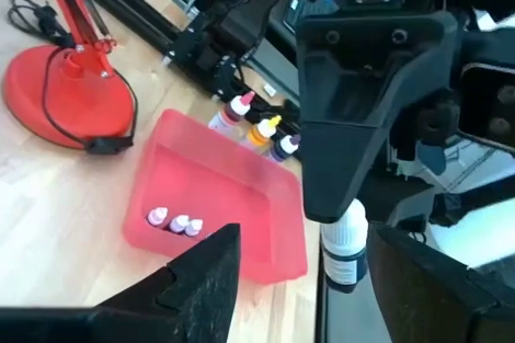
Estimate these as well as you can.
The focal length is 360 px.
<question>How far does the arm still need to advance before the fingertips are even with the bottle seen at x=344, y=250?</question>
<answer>2cm.</answer>
